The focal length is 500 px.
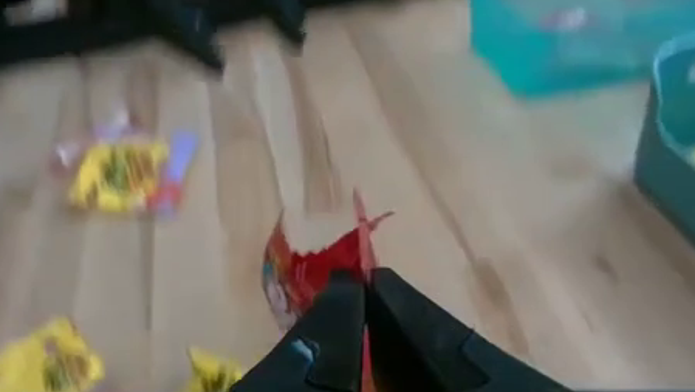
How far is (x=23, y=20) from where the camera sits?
49.4 centimetres

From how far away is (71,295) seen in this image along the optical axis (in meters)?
0.293

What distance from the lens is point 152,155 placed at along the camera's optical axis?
1.233 feet

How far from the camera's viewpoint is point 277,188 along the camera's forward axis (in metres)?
0.349

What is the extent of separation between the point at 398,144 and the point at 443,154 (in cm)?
3.4

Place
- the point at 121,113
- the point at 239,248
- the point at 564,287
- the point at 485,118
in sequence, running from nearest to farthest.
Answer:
the point at 564,287 → the point at 239,248 → the point at 485,118 → the point at 121,113

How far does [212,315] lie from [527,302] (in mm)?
174

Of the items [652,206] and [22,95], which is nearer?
[652,206]

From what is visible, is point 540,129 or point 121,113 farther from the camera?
point 121,113

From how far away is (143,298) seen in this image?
11.39 inches

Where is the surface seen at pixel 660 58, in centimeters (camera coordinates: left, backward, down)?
(-17.7, -29.3, -7.8)

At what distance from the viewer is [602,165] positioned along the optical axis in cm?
35.0

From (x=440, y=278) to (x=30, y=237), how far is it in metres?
0.270

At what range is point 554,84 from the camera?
40.0cm

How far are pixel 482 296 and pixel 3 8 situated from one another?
0.538 m

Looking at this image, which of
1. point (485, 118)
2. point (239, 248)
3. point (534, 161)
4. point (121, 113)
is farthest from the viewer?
point (121, 113)

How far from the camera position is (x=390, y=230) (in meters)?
0.318

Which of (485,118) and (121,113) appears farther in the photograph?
(121,113)

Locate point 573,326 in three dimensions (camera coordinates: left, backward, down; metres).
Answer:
(-0.118, -0.265, 0.068)

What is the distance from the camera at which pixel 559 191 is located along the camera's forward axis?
13.16 inches

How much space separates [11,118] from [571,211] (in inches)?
17.94

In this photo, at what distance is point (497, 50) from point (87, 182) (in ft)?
1.099

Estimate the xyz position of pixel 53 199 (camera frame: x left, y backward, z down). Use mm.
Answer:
(212, -352, 2)
